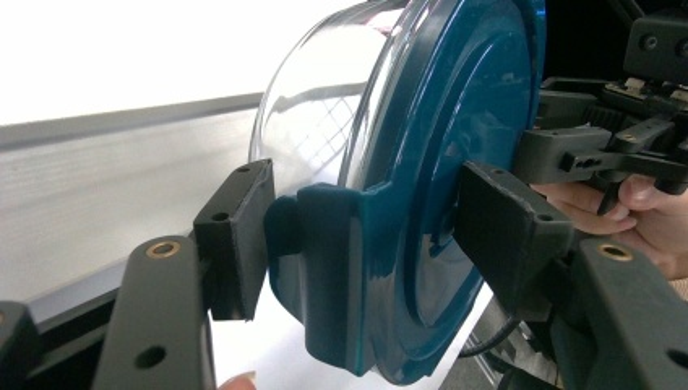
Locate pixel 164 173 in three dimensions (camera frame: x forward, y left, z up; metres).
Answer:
(0.326, 0.167, 0.021)

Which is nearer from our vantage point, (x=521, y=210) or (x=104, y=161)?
(x=521, y=210)

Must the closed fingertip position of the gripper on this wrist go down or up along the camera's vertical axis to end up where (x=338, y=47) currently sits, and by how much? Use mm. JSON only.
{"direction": "up", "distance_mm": 48}

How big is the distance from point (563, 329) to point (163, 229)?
30.5 centimetres

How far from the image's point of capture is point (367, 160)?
0.09 meters

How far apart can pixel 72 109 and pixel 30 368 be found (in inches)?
12.72

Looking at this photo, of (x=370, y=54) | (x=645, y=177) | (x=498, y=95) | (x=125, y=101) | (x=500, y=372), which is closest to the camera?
(x=370, y=54)

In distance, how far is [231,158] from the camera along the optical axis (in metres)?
0.38

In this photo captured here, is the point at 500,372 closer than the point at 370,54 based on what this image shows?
No

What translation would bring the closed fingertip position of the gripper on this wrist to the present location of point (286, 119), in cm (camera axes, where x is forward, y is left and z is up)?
(2.4, 2.6, 2.4)

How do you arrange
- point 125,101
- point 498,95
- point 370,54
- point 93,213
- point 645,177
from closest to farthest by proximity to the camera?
point 370,54 < point 498,95 < point 645,177 < point 93,213 < point 125,101

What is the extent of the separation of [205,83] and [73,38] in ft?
0.41

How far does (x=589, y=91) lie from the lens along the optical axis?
21.5 cm

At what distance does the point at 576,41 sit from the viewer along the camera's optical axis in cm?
102.6

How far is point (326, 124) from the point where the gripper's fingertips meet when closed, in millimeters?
21

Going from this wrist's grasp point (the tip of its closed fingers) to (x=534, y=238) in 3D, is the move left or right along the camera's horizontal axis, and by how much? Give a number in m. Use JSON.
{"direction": "right", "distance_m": 0.038}

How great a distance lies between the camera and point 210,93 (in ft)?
1.33

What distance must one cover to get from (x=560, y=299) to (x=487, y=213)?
0.03 m

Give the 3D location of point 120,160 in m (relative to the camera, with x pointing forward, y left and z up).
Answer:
(0.307, 0.196, 0.031)

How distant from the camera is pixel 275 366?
319mm

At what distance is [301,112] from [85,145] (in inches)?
10.42

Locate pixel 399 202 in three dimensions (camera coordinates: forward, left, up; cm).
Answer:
(9.0, -1.4, -0.2)

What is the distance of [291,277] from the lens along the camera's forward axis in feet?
0.37

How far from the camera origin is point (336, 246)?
0.09 metres

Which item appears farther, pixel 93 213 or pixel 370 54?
pixel 93 213

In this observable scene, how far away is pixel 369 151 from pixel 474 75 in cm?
4.4

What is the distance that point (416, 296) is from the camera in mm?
115
